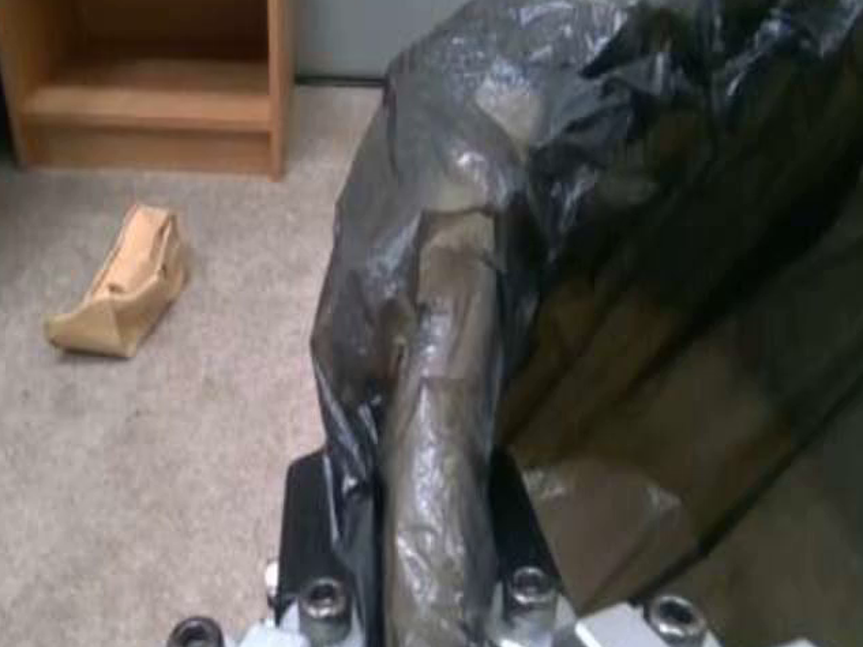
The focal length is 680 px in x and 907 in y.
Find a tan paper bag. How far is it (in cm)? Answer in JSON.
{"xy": [139, 279], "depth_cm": 74.3}
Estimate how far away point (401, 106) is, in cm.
14.8
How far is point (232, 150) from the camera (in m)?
1.00
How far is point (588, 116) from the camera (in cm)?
14.3
